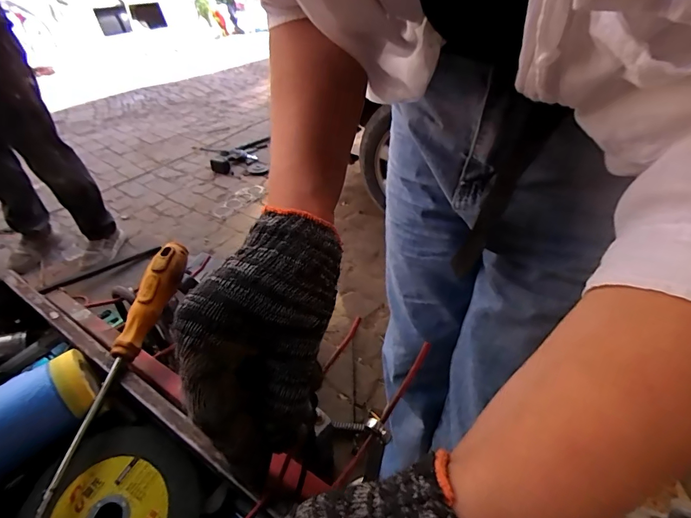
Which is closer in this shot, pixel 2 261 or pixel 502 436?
pixel 502 436

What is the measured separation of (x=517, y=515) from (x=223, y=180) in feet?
7.404

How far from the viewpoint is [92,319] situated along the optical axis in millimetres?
338

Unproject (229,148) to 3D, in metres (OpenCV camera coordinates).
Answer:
(-0.771, -0.736, 2.531)

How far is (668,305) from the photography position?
15.3 cm

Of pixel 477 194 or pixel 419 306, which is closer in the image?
pixel 477 194

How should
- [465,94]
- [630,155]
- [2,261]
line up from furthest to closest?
[2,261]
[465,94]
[630,155]

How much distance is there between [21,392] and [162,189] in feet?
6.883

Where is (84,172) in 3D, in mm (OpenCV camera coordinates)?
(-1025, -342, 1453)

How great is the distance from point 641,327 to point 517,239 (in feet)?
0.949

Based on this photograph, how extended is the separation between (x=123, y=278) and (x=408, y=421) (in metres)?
1.252

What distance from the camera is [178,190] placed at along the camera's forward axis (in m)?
2.085

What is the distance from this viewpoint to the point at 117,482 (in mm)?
234

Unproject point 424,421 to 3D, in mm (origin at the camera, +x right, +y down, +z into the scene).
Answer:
(138, 286, 701)

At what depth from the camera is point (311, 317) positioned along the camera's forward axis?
7.95 inches

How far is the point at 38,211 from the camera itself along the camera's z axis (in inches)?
61.82

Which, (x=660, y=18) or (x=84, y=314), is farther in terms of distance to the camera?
(x=84, y=314)

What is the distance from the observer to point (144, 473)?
239 mm

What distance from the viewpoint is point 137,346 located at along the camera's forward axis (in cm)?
27.6

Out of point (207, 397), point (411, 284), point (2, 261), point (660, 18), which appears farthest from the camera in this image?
point (2, 261)

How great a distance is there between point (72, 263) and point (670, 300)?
191.4 cm

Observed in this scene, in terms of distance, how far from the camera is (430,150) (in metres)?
0.453

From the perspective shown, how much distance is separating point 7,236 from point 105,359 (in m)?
2.246
